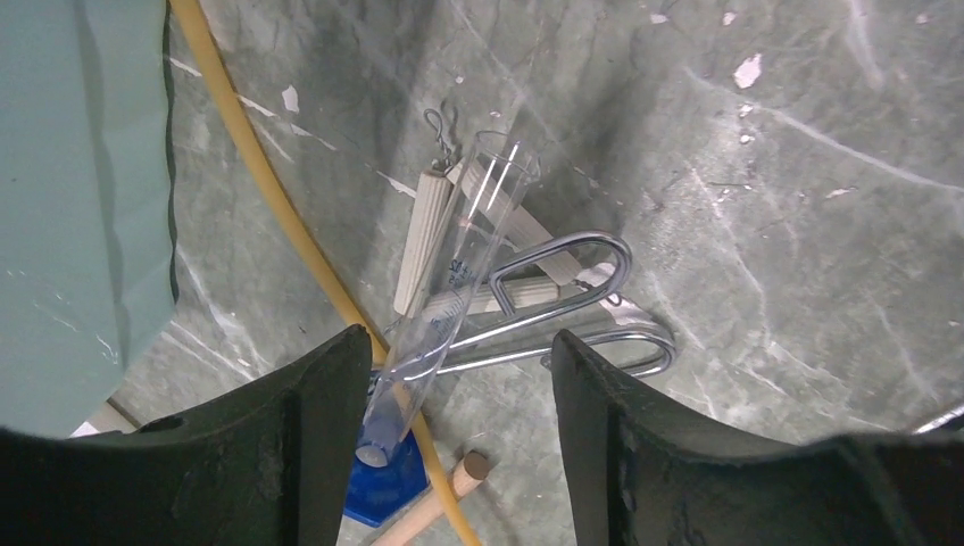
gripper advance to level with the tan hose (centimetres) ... 5
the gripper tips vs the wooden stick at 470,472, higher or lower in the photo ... higher
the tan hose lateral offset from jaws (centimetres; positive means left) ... 7
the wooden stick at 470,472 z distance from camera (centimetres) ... 24
